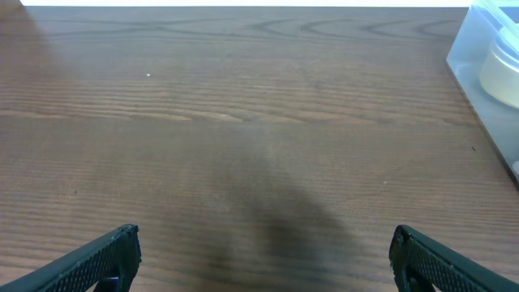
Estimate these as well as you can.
Where's the container located at <483, 53> relative to you, gripper frame, all three ways? Reply in plain English.
=> 27.9 cm right, 3.3 cm up and 27.4 cm forward in the gripper frame.
